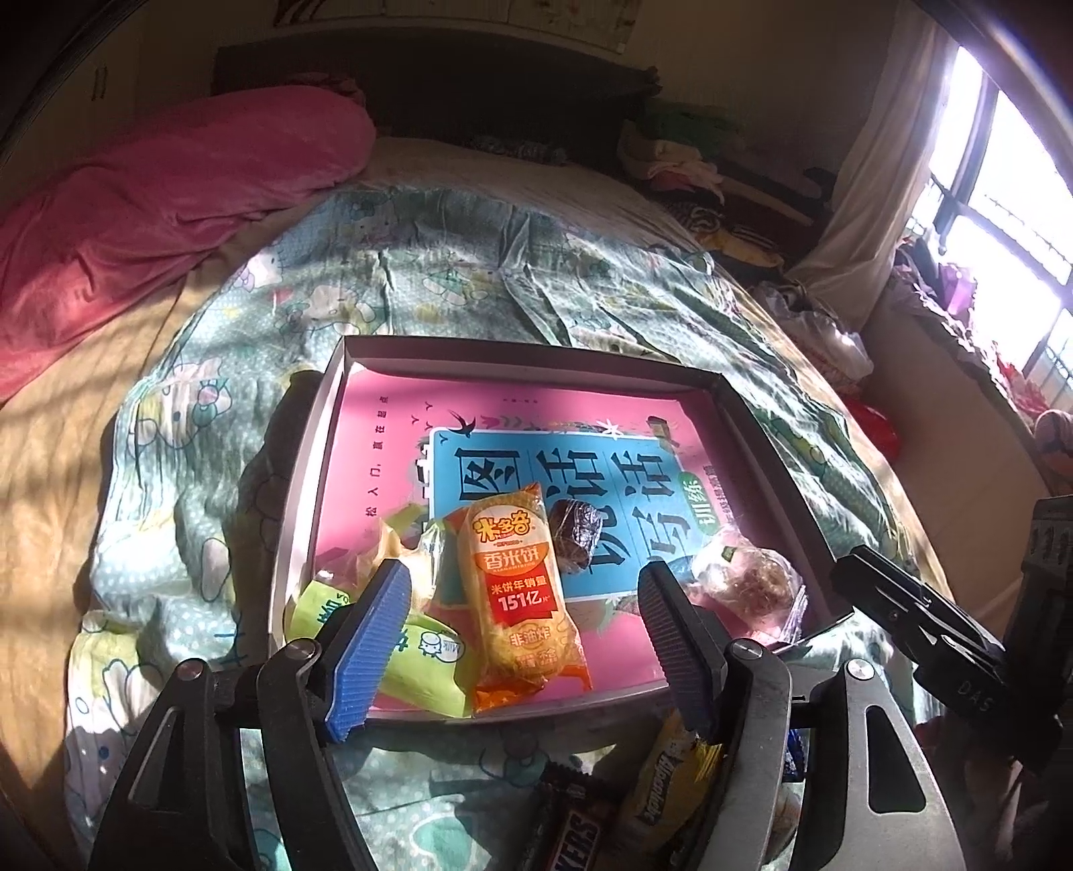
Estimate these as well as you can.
Which one is closer up, the yellow bar or the dark wrapped cake?
The yellow bar is closest.
The dark wrapped cake — how long is it?
Around 3.6 cm, longest side.
Camera distance of the shallow grey box?
It's 18.8 cm away.
what is distance of the orange rice-cracker pack to the camera
Estimated at 16.2 cm.
